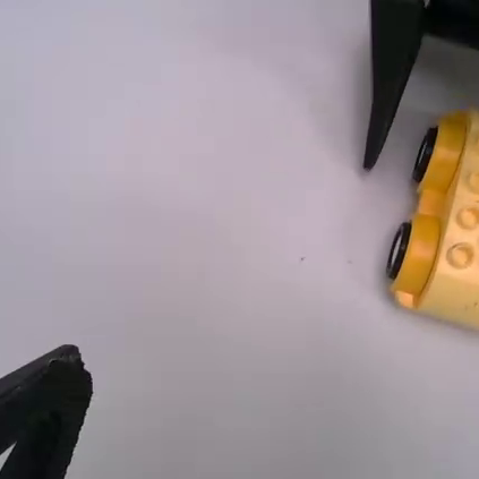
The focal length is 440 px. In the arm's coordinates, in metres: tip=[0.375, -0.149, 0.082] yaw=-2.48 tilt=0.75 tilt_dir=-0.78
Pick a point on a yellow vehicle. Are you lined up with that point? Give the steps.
Yellow vehicle: at (464, 262)
Spot straight below the gripper: (328, 355)
Offset right in the picture ~ 0.056 m
Offset up in the picture ~ 0.036 m
Picture right, in the arm's axes = (cos(yaw), sin(yaw)) = (cos(-2.48), sin(-2.48)) = (-0.789, -0.614)
Picture up, in the arm's axes = (-sin(yaw), cos(yaw)) = (0.614, -0.789)
Move = offset right * picture right + offset up * picture up = 0.056 * (-0.789, -0.614) + 0.036 * (0.614, -0.789) = (-0.022, -0.063) m
Goal = tip + move = (0.375, -0.149) + (-0.022, -0.063) = (0.353, -0.212) m
Distance to move = sqrt((-0.022)**2 + (-0.063)**2) = 0.067 m
Lined up (within 0.02 m)? 0.067 >= 0.02, so no
